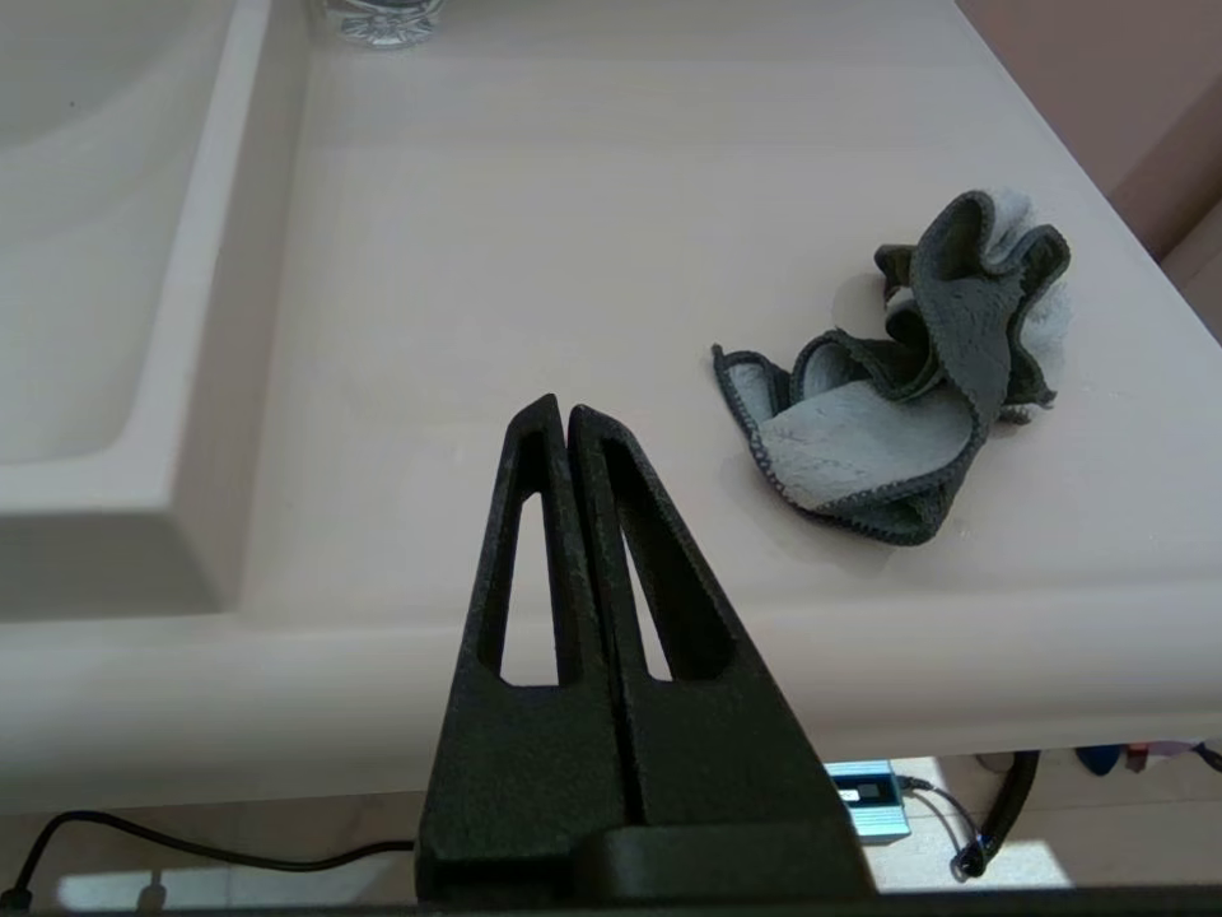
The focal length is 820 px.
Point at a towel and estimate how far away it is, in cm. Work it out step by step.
Location: (904, 383)
Edges: (764, 478), (1059, 297)
Span in pixels = √((1059 − 764)² + (478 − 297)²) = 346 px
Physical span ≈ 12.4 cm
Depth = focal length × physical span / span in pixels = 820 × 12.4 / 346 = 29.4 cm
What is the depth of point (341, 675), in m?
0.234
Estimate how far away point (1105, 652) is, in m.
0.257
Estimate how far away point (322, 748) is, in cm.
23.7
